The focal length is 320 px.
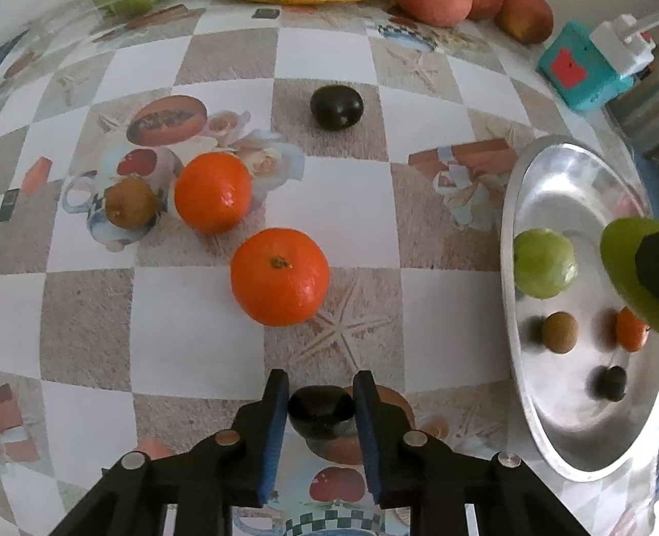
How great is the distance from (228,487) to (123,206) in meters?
0.12

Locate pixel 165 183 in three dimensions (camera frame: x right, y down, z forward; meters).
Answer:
(-0.087, -0.047, 0.149)

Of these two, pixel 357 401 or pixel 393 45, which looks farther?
pixel 393 45

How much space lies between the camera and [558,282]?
13.3 cm

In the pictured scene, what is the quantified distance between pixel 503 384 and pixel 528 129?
0.640 ft

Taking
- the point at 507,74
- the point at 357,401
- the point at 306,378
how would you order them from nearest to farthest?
the point at 357,401 < the point at 306,378 < the point at 507,74

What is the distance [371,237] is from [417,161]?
58 mm

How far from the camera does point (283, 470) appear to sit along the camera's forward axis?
0.12 m

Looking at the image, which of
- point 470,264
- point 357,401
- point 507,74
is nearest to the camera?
point 357,401

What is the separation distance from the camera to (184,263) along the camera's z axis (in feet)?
0.46

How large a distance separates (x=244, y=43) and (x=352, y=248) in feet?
0.56

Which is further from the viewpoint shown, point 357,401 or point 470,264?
point 470,264

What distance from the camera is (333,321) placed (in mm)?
143

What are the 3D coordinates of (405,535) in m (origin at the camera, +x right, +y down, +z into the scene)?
(0.043, 0.142, 0.119)

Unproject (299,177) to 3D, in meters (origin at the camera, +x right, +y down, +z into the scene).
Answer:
(-0.015, -0.047, 0.159)

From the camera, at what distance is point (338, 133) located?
16.9 centimetres

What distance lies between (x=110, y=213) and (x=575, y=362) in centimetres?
28.9

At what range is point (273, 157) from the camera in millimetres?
159

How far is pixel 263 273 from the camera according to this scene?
0.369ft

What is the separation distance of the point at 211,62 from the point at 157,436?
0.746ft

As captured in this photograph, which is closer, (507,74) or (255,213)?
(255,213)

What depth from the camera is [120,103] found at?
6.15 inches

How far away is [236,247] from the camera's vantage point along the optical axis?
0.14m
